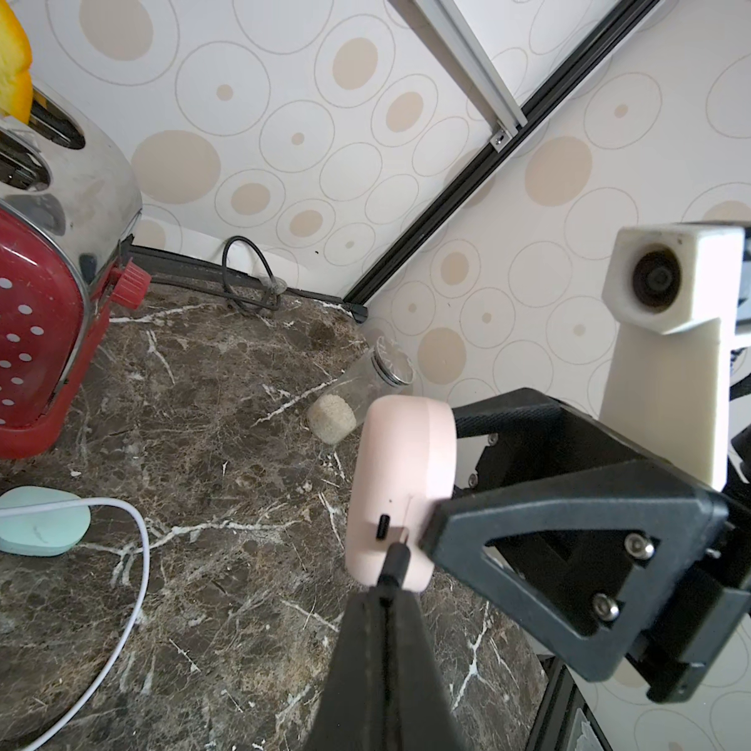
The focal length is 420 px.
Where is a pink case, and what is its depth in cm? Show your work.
Location: (407, 444)
Edges: (353, 484), (442, 499)
Size in the image = √((442 − 353)² + (499 − 484)²) = 90 px
Physical size ≈ 2.7 cm
Distance from the camera = focal length × physical size / size in the image = 420 × 2.7 / 90 = 12.6 cm
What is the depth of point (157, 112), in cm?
46.1
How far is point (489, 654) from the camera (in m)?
0.59
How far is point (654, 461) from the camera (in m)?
0.14
